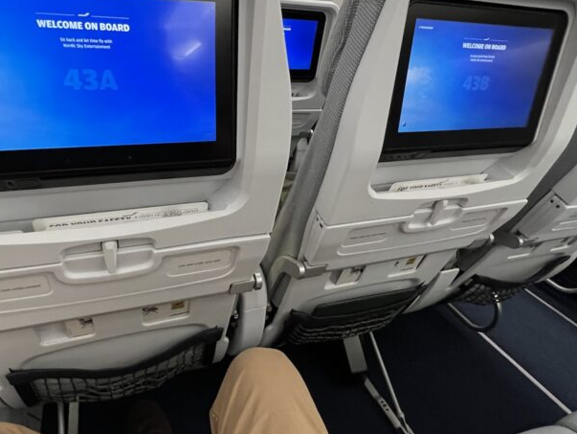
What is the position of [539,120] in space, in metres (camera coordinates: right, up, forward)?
(0.69, 0.27, 1.10)

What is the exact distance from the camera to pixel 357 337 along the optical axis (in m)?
1.82

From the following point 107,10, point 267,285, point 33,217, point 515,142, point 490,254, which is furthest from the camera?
point 490,254

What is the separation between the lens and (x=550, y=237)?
1552 millimetres

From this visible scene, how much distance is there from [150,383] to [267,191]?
770 mm

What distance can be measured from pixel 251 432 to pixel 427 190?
0.74 metres

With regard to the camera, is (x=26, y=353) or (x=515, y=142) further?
(x=515, y=142)

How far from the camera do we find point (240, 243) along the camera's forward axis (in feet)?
2.78

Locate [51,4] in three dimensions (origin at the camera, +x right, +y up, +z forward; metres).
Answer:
(-0.36, 0.32, 0.55)

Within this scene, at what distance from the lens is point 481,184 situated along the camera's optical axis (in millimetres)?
1099

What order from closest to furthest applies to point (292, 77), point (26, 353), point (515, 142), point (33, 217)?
point (33, 217) → point (26, 353) → point (515, 142) → point (292, 77)

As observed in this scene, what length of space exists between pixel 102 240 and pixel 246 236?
0.98 feet

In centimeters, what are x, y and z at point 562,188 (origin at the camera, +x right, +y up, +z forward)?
(93, 10, 138)

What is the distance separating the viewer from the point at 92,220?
0.71 metres

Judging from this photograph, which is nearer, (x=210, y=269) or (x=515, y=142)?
(x=210, y=269)

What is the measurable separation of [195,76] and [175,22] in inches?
3.6

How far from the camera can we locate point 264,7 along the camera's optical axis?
2.06 ft

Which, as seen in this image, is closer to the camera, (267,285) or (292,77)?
(267,285)

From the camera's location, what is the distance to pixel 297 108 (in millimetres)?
2345

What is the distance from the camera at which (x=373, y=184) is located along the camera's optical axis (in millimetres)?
1111

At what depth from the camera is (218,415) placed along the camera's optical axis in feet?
3.37

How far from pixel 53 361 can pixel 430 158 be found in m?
1.12

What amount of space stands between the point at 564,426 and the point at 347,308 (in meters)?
0.78
